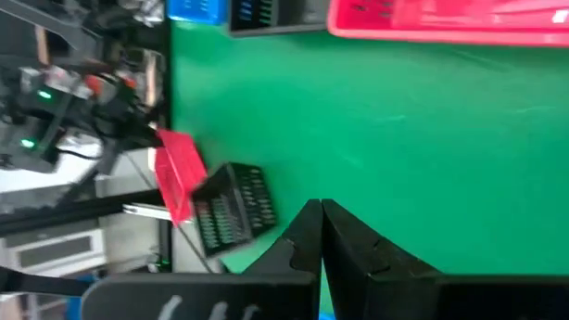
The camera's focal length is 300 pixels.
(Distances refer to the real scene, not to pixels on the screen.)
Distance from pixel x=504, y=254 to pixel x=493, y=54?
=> 13.2 cm
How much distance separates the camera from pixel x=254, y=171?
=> 40.5 cm
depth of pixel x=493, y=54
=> 19.0 cm
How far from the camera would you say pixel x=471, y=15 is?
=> 19.0 cm
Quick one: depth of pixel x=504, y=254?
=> 19.7 cm
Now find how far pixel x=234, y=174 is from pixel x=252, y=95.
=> 11.6 cm
